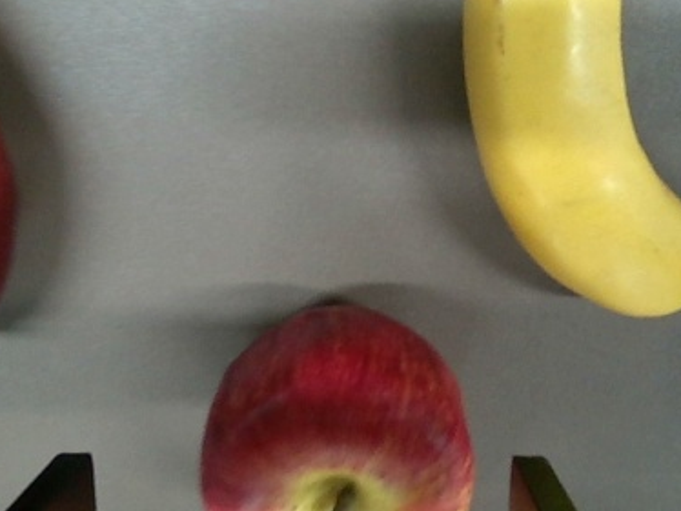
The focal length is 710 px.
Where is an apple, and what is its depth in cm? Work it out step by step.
Position in the image: (337, 451)
Edges: (201, 458), (474, 458)
Apparent size = 474 - 201 = 273 px
Physical size ≈ 6.7 cm
Depth = focal length × physical size / apparent size = 710 × 6.7 / 273 = 17.4 cm
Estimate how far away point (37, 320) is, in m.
0.22
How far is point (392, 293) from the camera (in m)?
0.22
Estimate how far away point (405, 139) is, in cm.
20.5
